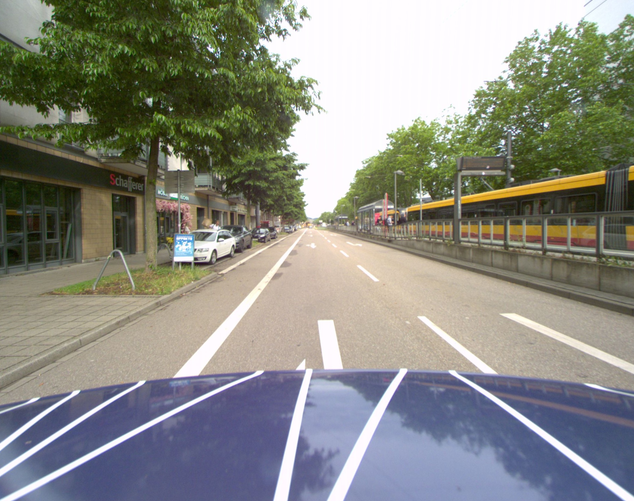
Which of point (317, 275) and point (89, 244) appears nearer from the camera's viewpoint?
point (317, 275)

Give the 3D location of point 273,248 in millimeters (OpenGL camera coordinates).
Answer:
(-3328, 184, -20924)

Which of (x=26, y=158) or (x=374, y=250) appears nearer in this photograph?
(x=26, y=158)

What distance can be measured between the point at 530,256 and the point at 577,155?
27.2 m

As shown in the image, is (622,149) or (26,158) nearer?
(26,158)

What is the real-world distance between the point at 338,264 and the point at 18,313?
9281mm

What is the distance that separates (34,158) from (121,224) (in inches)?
260

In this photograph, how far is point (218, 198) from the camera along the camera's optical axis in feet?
87.6

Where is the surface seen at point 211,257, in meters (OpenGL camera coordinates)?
(-4.36, -0.26, -11.37)

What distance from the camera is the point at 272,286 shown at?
26.5 ft

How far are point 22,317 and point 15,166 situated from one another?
5.99 m

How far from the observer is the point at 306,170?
2378 centimetres

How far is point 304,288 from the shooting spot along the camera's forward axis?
772cm

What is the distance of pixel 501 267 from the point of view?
7.90 metres

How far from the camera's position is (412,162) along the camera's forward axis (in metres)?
40.2

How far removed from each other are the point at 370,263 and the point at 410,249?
4187 millimetres

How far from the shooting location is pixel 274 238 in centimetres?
3476

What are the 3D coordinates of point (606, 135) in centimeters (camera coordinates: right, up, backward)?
(2405, 961, -2327)

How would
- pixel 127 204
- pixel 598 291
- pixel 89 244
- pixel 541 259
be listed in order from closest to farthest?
pixel 598 291, pixel 541 259, pixel 89 244, pixel 127 204

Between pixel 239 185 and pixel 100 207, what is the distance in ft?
41.4

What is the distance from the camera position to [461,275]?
28.5 ft

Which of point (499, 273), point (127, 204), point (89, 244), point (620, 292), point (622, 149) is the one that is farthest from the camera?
point (622, 149)

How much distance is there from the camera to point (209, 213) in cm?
2395
